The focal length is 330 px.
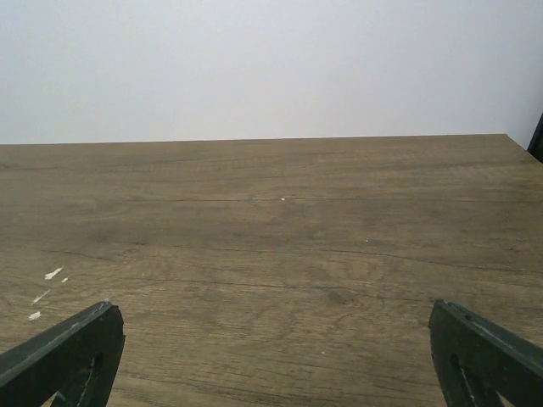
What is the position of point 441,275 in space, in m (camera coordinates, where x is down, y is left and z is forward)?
(0.056, -0.134, 0.257)

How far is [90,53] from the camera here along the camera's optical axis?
45.9cm

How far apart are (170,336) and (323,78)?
36.8 cm

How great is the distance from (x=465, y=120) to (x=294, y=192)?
279 mm

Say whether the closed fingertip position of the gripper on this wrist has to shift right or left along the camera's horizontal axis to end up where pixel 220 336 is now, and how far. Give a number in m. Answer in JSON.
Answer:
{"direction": "left", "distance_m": 0.035}

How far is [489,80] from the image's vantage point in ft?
1.397

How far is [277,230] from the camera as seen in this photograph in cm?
31.8

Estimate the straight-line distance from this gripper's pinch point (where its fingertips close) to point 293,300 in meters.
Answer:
0.157

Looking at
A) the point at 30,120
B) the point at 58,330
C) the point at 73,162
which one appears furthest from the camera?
the point at 30,120

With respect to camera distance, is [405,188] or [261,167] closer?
[405,188]

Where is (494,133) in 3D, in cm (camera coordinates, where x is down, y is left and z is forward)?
(-9.9, -31.8, 46.5)

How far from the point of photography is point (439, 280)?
253 millimetres

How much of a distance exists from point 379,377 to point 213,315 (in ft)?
0.385

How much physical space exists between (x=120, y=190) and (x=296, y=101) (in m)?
0.263

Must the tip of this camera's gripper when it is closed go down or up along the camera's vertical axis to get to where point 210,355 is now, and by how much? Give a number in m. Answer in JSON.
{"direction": "down", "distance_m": 0.064}

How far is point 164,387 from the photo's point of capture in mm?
198

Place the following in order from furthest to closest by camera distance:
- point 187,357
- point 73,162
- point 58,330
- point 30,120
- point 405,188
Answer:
point 30,120 → point 73,162 → point 405,188 → point 187,357 → point 58,330

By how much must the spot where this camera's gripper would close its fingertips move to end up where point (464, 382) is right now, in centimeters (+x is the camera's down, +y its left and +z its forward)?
(1.0, -4.6, -1.4)

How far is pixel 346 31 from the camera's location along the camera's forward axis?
411 mm

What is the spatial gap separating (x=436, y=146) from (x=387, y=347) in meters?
0.327

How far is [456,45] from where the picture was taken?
1.333 ft

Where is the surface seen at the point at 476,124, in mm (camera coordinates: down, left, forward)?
(-111, -289, 459)

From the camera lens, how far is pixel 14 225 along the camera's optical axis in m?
0.352

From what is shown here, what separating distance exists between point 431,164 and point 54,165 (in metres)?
0.514

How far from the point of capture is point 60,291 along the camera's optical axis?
26.9 cm

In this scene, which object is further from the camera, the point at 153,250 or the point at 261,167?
the point at 261,167
